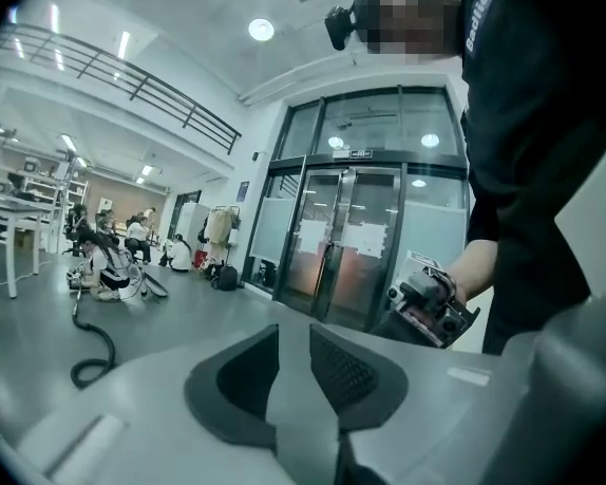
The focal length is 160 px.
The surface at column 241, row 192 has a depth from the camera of 3.25 m.
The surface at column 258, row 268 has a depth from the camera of 3.21 m.
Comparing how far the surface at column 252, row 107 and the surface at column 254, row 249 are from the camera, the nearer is the surface at column 254, row 249.
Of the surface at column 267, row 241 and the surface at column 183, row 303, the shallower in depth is the surface at column 183, row 303.
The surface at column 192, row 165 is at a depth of 3.12 m.
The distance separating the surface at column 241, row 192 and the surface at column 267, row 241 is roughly 1.25 m.
